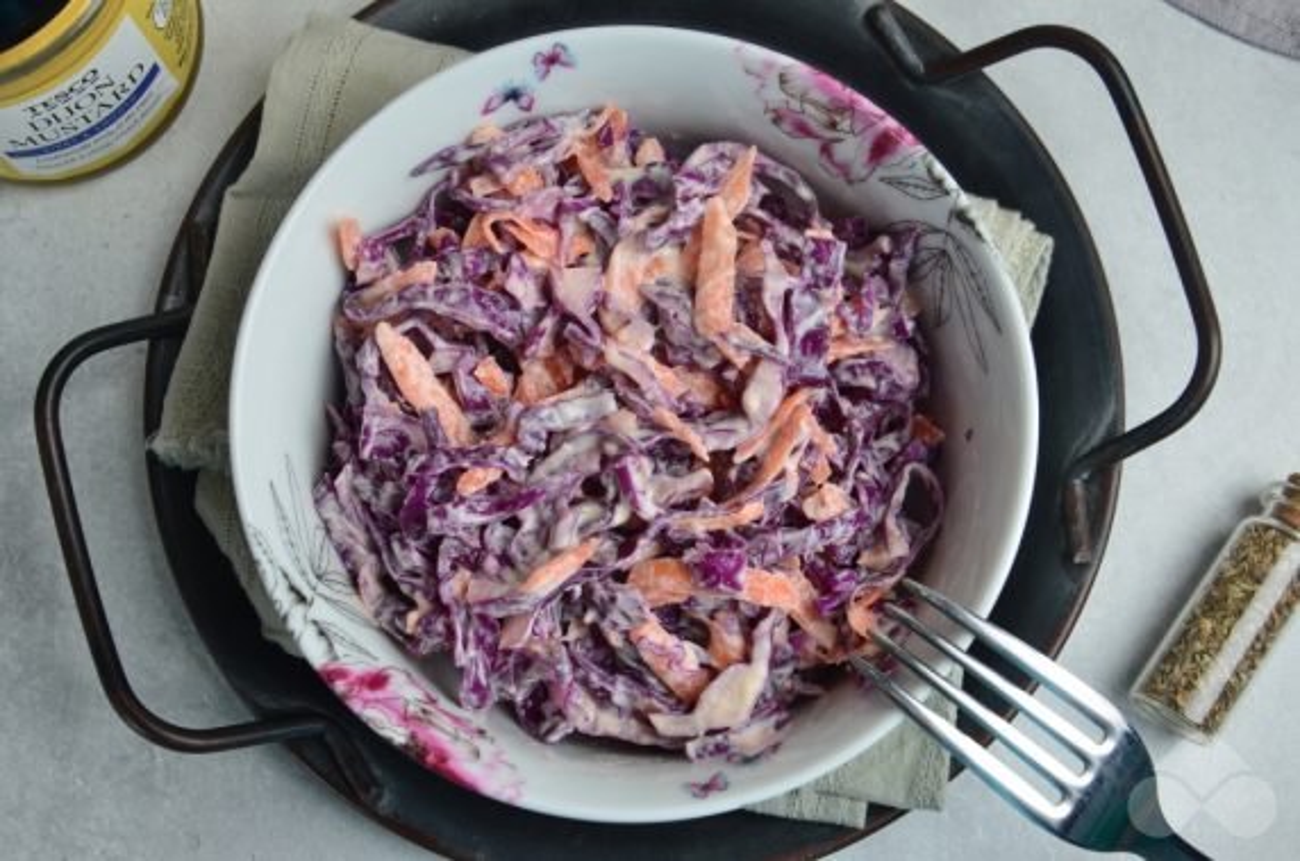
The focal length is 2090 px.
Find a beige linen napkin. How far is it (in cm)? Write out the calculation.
Pixel: (246, 223)
Edges: (232, 189), (942, 755)
Apparent size = sqrt((942 - 232)^2 + (755 - 189)^2) = 908 px
Actual size: about 22.0 cm
Depth = focal length * actual size / apparent size = 2090 * 22.0 / 908 = 50.6 cm
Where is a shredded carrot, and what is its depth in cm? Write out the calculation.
Pixel: (717, 271)
Edges: (714, 337), (719, 198)
Apparent size = sqrt((719 - 714)^2 + (337 - 198)^2) = 139 px
Actual size: about 3.1 cm
Depth = focal length * actual size / apparent size = 2090 * 3.1 / 139 = 46.6 cm
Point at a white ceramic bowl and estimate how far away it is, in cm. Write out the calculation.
Pixel: (667, 110)
Edges: (278, 607), (973, 144)
Apparent size = sqrt((973 - 278)^2 + (607 - 144)^2) = 835 px
Actual size: about 19.0 cm
Depth = focal length * actual size / apparent size = 2090 * 19.0 / 835 = 47.6 cm
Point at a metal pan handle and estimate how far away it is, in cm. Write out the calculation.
Pixel: (92, 587)
Edges: (46, 369), (373, 805)
Apparent size = sqrt((373 - 46)^2 + (805 - 369)^2) = 545 px
Actual size: about 12.3 cm
Depth = focal length * actual size / apparent size = 2090 * 12.3 / 545 = 47.2 cm
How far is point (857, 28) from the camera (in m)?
0.521
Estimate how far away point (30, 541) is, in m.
0.546
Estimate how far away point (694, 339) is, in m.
0.470
